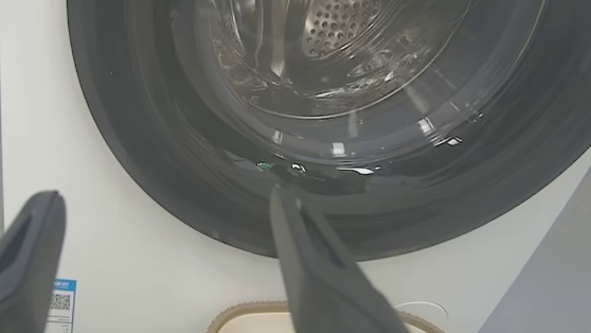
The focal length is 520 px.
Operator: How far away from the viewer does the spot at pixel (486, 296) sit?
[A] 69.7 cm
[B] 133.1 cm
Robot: A
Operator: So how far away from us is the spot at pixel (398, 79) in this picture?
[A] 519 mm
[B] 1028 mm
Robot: A
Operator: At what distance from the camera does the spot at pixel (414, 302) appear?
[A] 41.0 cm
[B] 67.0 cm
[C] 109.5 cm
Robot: B
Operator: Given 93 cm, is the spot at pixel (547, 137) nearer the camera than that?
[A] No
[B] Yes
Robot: B
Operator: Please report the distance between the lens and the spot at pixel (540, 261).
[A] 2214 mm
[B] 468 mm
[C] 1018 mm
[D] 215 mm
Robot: C
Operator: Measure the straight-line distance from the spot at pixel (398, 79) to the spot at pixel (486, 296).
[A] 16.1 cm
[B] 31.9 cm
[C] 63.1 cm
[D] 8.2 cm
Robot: B
